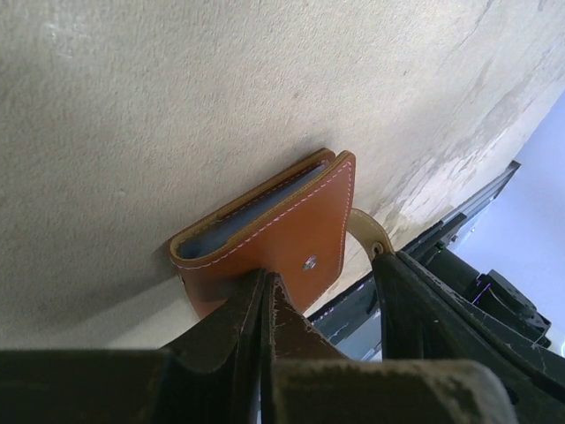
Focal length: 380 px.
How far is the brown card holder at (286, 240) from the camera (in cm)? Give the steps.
Actual size ≈ 7.2 cm
Opposite edges: (191, 301), (351, 207)
Apparent size = √((351 - 191)² + (301 - 207)²) = 186 px
Distance from the camera = focal length · actual size / apparent size = 380 · 7.2 / 186 = 14.7 cm
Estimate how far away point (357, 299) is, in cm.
37.7
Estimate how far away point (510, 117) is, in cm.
37.8
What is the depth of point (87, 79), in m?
0.07
